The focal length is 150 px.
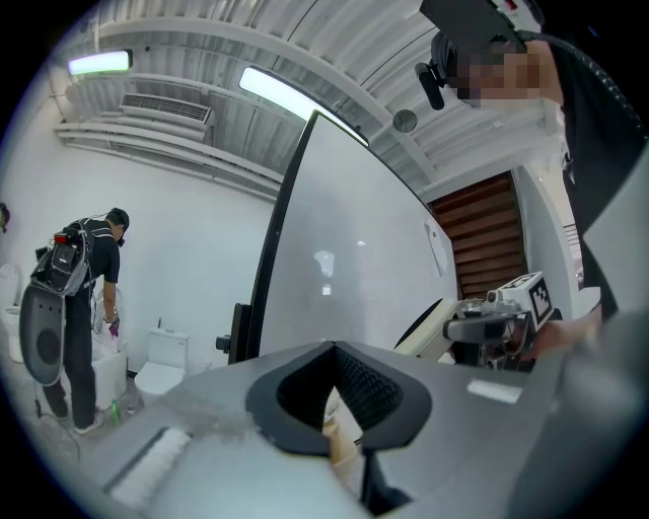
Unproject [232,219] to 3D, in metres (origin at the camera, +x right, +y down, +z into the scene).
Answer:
(-1.217, -0.531, 1.730)

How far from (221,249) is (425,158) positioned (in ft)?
8.604

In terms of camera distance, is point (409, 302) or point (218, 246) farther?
point (218, 246)

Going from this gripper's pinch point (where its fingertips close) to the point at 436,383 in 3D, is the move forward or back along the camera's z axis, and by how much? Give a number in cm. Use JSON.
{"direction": "back", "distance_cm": 6.0}

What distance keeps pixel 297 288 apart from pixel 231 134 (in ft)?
7.265

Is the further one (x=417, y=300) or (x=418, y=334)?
(x=417, y=300)

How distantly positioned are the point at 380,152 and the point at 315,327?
1.951 metres

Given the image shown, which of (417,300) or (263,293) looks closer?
(263,293)

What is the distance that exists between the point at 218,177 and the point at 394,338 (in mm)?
2387

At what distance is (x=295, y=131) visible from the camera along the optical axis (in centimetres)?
137.1

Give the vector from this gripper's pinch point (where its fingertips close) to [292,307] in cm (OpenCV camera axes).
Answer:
(-6.3, 2.0, 11.9)

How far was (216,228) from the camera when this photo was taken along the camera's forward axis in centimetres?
160.0

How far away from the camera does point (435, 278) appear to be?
612mm

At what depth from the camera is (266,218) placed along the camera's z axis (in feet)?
6.553

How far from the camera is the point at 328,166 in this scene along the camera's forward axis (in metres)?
0.333

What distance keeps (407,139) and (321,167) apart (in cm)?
150.4

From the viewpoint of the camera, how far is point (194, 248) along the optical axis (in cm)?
141.8

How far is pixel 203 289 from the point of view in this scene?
1.408m

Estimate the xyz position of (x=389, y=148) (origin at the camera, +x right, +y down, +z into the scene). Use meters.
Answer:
(0.693, -1.266, 1.419)

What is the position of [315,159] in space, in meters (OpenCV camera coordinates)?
(-0.028, -0.235, 0.315)

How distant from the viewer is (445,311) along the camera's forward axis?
0.153 metres

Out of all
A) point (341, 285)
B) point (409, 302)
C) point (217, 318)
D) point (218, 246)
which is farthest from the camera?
point (218, 246)

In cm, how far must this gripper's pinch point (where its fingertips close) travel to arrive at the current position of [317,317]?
14.9

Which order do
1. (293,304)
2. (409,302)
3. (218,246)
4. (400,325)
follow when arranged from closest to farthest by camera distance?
(293,304) < (400,325) < (409,302) < (218,246)

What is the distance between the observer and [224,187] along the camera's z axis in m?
1.708

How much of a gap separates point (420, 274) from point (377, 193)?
0.329m

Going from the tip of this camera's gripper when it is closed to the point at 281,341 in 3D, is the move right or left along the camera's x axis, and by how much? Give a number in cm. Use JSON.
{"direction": "left", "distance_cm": 7.8}
